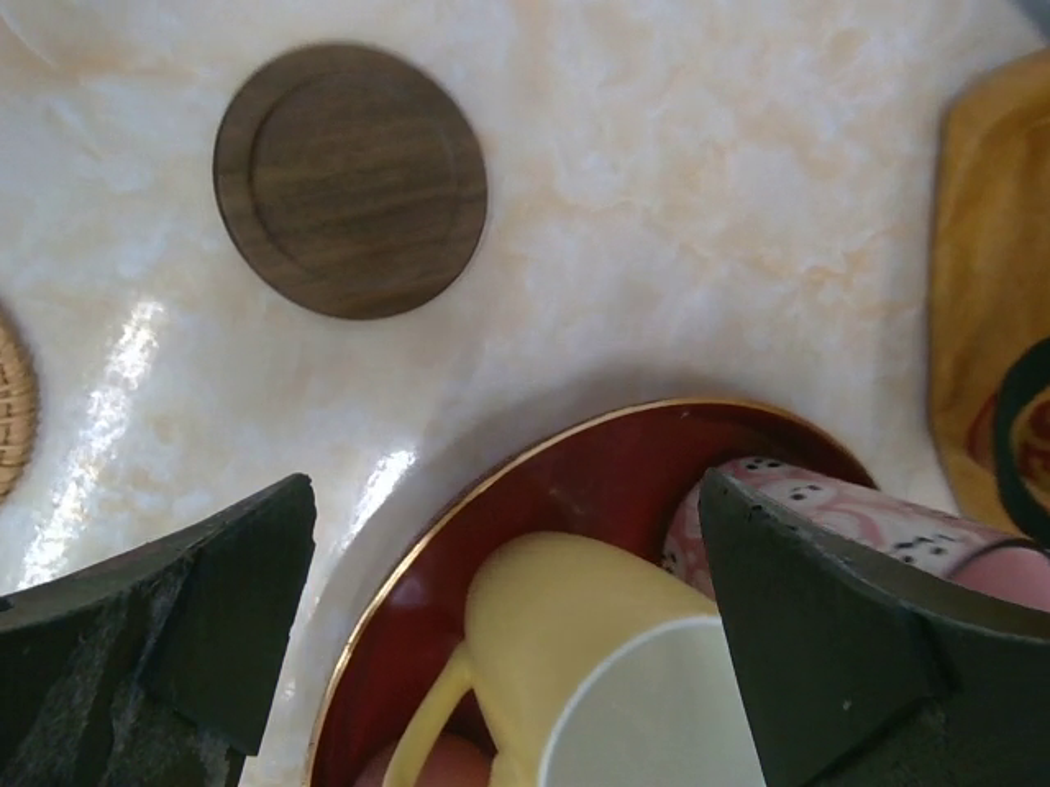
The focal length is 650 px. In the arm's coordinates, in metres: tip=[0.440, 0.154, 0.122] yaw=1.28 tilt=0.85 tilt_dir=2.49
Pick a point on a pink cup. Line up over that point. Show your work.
Pink cup: at (990, 561)
Where the gripper would land: (413, 428)
Gap right in the image ≈ 0.144 m
Gap up in the image ≈ -0.030 m
Image right, in the arm's axes = (cos(yaw), sin(yaw)) = (cos(1.28), sin(1.28)) = (0.287, 0.958)
Image up, in the arm's axes = (-sin(yaw), cos(yaw)) = (-0.958, 0.287)
Move = gap right · image right + gap up · image up = 0.144 · (0.287, 0.958) + (-0.030) · (-0.958, 0.287) = (0.070, 0.129) m
New position = tip + move = (0.440, 0.154) + (0.070, 0.129) = (0.510, 0.283) m
Length of the move = √(0.070² + 0.129²) = 0.147 m
Already lined up (within 0.02 m)? 0.147 ≥ 0.02, so no
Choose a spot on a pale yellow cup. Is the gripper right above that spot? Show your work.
Pale yellow cup: at (593, 656)
Where the gripper would land: (413, 428)
Gap right in the image ≈ 0.023 m
Gap up in the image ≈ -0.046 m
Image right, in the arm's axes = (cos(yaw), sin(yaw)) = (cos(1.28), sin(1.28)) = (0.287, 0.958)
Image up, in the arm's axes = (-sin(yaw), cos(yaw)) = (-0.958, 0.287)
Move = gap right · image right + gap up · image up = 0.023 · (0.287, 0.958) + (-0.046) · (-0.958, 0.287) = (0.051, 0.009) m
New position = tip + move = (0.440, 0.154) + (0.051, 0.009) = (0.491, 0.163) m
Length of the move = √(0.051² + 0.009²) = 0.052 m
Lined up (within 0.02 m)? 0.052 ≥ 0.02, so no
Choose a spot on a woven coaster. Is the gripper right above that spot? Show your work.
Woven coaster: at (17, 364)
Where the gripper would land: (413, 428)
Gap right in the image ≈ -0.120 m
Gap up in the image ≈ 0.025 m
Image right, in the arm's axes = (cos(yaw), sin(yaw)) = (cos(1.28), sin(1.28)) = (0.287, 0.958)
Image up, in the arm's axes = (-sin(yaw), cos(yaw)) = (-0.958, 0.287)
Move = gap right · image right + gap up · image up = -0.120 · (0.287, 0.958) + 0.025 · (-0.958, 0.287) = (-0.058, -0.108) m
New position = tip + move = (0.440, 0.154) + (-0.058, -0.108) = (0.382, 0.046) m
Length of the move = √((-0.058)² + (-0.108)²) = 0.123 m
Lined up (within 0.02 m)? 0.123 ≥ 0.02, so no
